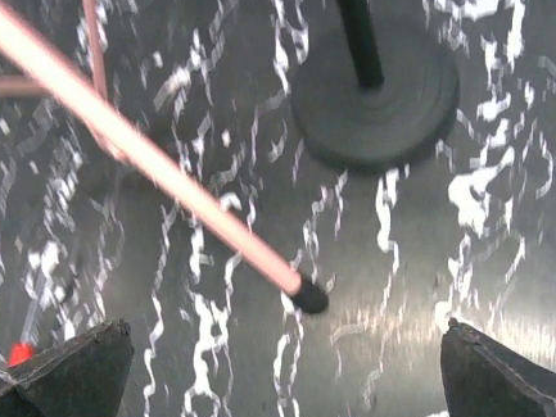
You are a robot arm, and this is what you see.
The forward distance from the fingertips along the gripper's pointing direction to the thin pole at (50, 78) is 13.2 centimetres.
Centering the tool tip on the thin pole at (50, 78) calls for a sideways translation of 10.1 centimetres to the left.
